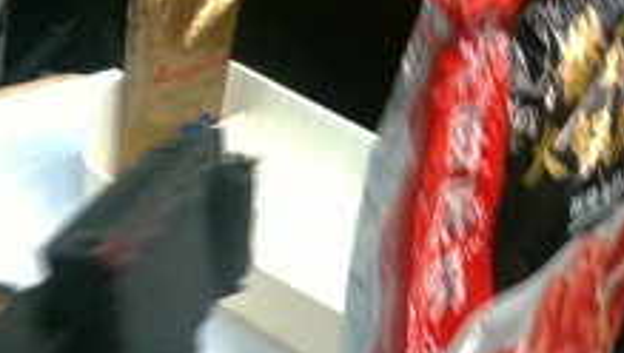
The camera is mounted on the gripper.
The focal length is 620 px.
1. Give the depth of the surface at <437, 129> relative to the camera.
149 mm.
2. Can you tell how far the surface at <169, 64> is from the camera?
396 mm.
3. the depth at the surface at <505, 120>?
157 mm.
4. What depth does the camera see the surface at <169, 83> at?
404 mm.
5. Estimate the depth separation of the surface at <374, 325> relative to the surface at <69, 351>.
104 mm.
